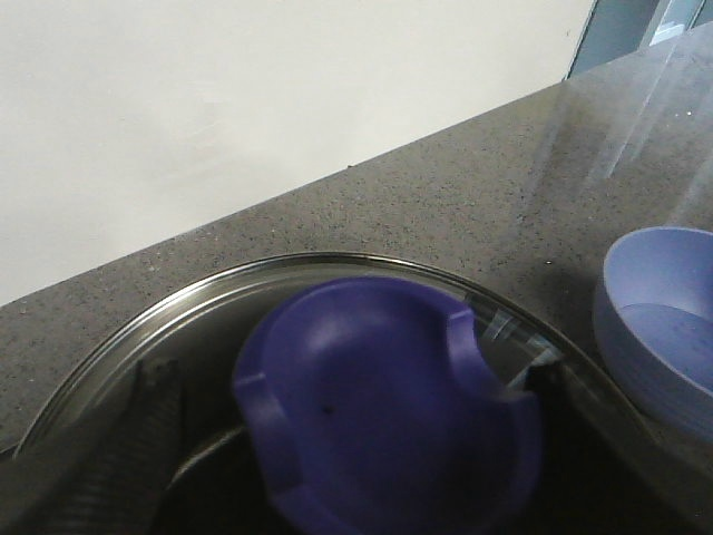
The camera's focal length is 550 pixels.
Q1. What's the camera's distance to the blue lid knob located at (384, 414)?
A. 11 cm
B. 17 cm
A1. A

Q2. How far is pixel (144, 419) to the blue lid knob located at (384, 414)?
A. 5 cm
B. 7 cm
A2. A

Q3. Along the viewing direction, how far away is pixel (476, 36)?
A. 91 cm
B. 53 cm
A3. B

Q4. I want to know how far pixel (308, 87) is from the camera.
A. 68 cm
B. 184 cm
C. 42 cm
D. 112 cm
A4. C

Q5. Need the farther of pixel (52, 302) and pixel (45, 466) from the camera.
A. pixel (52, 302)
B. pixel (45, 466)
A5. A

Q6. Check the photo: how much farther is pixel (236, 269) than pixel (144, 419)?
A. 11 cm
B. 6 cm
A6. A

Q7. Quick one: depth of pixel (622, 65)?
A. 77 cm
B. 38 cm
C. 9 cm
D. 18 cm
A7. A

